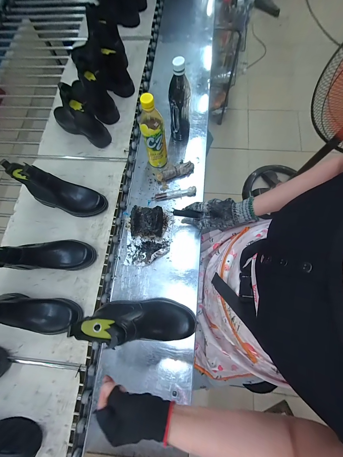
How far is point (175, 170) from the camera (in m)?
0.56
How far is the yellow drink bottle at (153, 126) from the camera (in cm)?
50.8
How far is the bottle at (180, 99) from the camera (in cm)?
53.2
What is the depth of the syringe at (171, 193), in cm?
56.3
